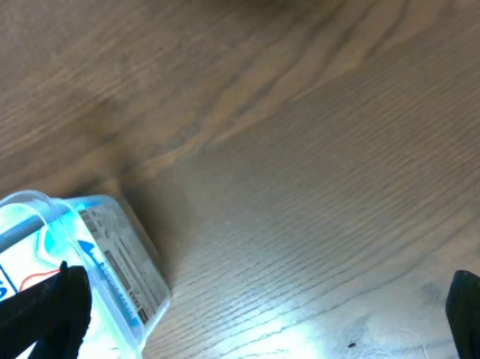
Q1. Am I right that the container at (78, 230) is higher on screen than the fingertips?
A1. Yes.

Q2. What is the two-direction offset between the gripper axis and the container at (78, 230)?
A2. It's 12.7 centimeters left and 6.7 centimeters down in the gripper's frame.

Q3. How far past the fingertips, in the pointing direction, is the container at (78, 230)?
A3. About 12.8 centimeters, forward only.

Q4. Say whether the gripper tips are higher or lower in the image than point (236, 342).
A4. The gripper tips are higher in the image.

